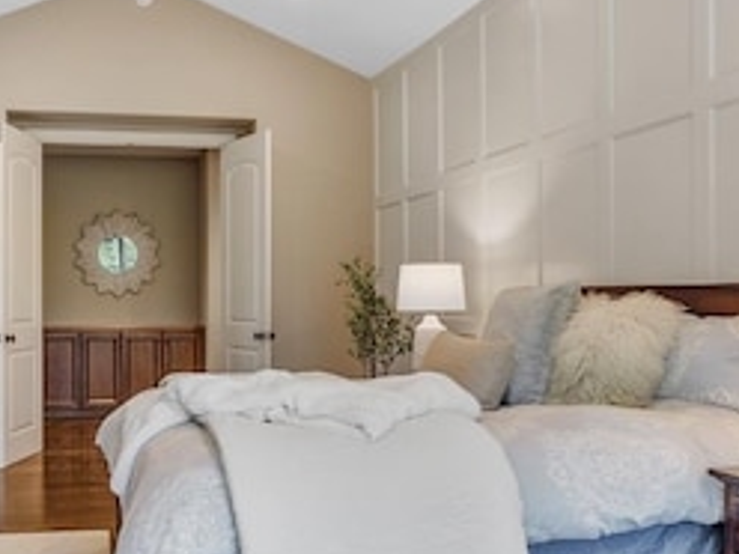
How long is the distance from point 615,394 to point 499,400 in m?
0.51

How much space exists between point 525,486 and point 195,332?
6.47 meters

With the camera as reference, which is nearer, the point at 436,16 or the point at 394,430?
the point at 394,430

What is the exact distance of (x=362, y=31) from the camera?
19.4 ft

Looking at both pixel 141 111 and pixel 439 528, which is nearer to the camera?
pixel 439 528

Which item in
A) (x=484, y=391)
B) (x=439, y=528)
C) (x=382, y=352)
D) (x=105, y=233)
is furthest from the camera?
(x=105, y=233)

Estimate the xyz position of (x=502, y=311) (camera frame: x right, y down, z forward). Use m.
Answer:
(0.55, 0.15, 3.94)

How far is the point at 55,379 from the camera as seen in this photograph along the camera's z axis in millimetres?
8040

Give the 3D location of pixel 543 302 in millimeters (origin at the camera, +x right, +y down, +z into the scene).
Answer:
(683, 109, 3735)

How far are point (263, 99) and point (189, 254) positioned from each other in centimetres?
292

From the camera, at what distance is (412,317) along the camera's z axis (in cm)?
595

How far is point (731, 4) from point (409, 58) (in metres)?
2.92

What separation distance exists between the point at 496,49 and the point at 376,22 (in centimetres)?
113

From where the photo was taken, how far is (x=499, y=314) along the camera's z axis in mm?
3955

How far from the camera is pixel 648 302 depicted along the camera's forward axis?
3.34 meters

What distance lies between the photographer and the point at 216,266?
7920 millimetres

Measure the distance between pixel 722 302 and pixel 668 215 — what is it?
0.49 metres

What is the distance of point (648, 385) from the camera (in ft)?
10.2

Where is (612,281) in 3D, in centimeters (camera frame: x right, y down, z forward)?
(100, 3, 395)

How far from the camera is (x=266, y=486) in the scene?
7.12ft

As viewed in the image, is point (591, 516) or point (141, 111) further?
point (141, 111)

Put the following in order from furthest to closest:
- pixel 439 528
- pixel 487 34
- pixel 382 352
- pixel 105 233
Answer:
pixel 105 233
pixel 382 352
pixel 487 34
pixel 439 528

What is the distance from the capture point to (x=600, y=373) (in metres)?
3.16
